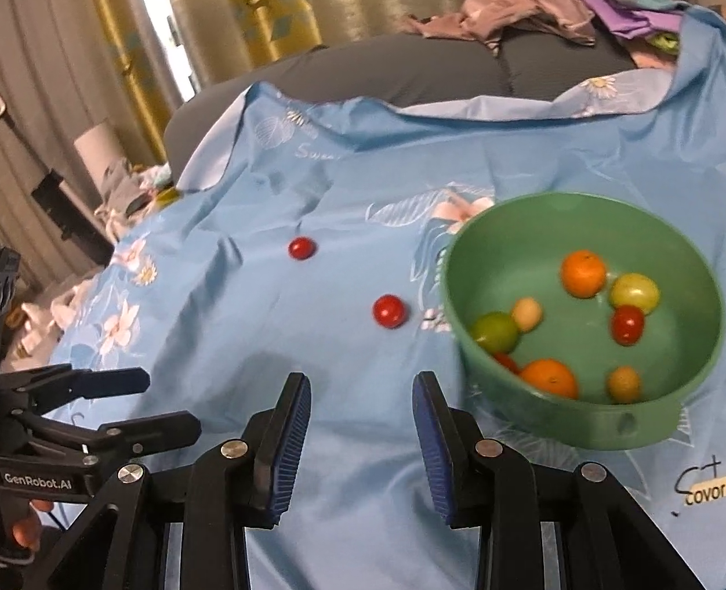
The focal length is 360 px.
1. whats closer to the camera the surface at (396, 481) or the surface at (579, 51)
I'd say the surface at (396, 481).
2. I'm wondering how far the surface at (493, 422) is from the surface at (383, 517).
About 0.094 m apart.
3. How much distance lies between the surface at (579, 51) and the surface at (493, 249), point to point?
Approximately 0.526 m.
4. What's the as-the-crow-flies distance from the surface at (641, 129) to the surface at (183, 156)?
That's roughly 0.917 m.
5. Can you tell if the surface at (493, 249) is closer to the camera than the surface at (383, 517)?
No
6. checking depth order, the surface at (183, 156) or the surface at (641, 129) nearer the camera?
The surface at (641, 129) is the nearer one.
